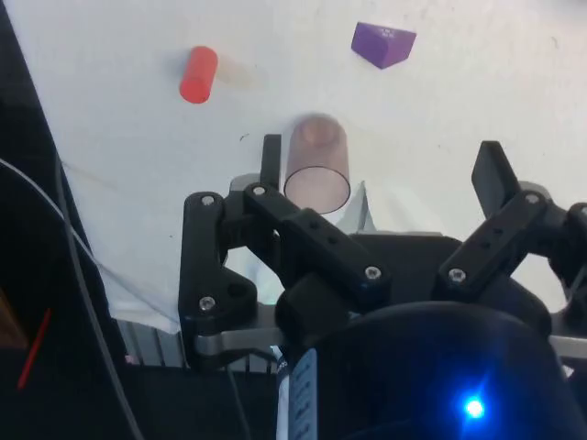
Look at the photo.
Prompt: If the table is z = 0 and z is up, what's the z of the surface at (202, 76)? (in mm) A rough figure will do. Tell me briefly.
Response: The surface at (202, 76) is 53 mm above the table.

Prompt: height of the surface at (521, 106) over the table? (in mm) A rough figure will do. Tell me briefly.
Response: Measured up from the table, the surface at (521, 106) is at 0 mm.

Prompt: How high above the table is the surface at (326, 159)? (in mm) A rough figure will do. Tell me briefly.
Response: Relative to the table, the height of the surface at (326, 159) is 83 mm.

